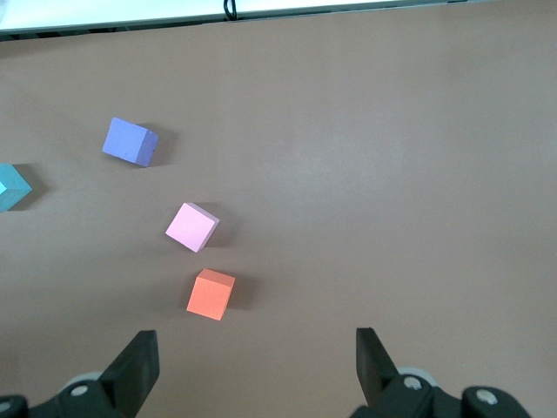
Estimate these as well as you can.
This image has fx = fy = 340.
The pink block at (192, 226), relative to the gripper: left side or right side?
Should be left.
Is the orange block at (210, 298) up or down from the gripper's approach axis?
The gripper should go down.
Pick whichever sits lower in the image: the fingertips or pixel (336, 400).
In the image, pixel (336, 400) appears lower than the fingertips.
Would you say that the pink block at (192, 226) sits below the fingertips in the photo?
No.
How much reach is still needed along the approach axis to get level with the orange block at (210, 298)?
Around 380 mm to go.
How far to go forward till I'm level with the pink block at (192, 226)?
About 386 mm, forward only.
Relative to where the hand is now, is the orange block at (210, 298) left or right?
It's left for the orange block at (210, 298).
